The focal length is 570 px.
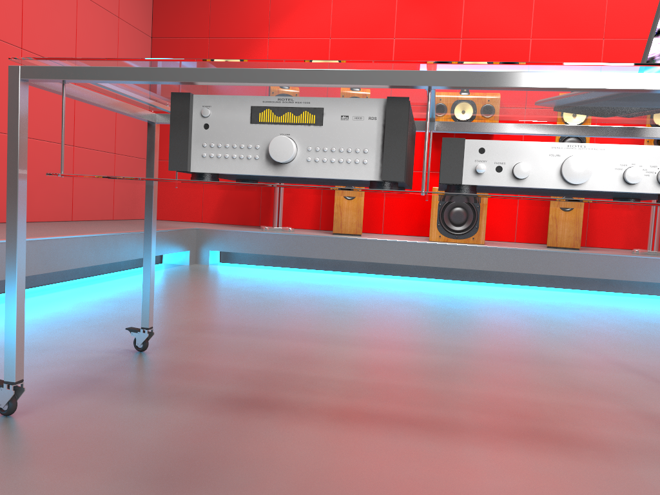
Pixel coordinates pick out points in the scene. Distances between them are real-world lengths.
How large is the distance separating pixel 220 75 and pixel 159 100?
49cm

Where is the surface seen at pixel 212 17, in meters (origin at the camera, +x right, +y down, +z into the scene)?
(-0.95, -1.85, 4.61)

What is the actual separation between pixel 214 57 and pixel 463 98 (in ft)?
12.6

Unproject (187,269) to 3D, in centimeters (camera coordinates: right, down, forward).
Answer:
(-89, 14, 359)

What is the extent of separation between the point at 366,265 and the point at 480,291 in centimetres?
87

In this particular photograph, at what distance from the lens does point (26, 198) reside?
110cm

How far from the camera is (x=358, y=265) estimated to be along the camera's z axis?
155 inches

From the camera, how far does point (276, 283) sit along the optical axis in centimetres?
318

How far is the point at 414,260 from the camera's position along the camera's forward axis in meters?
3.65

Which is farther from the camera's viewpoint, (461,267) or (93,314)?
(461,267)

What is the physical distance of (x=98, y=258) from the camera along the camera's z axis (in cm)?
278

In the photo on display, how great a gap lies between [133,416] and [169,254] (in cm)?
279

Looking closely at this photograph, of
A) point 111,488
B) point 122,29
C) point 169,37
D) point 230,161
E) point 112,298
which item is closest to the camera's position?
point 111,488

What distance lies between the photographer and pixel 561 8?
414 cm

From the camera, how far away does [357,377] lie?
151cm

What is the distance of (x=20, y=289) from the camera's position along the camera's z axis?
1100 millimetres

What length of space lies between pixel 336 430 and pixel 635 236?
3746 millimetres

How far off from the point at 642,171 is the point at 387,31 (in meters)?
3.78

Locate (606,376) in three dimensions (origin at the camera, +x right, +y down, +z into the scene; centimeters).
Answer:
(80, 37, 166)

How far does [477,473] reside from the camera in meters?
0.99

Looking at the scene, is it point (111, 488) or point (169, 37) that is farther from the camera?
point (169, 37)

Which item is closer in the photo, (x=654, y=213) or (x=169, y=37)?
(x=654, y=213)

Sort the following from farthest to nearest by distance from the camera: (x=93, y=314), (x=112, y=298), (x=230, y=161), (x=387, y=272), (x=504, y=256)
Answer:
(x=387, y=272)
(x=504, y=256)
(x=112, y=298)
(x=93, y=314)
(x=230, y=161)
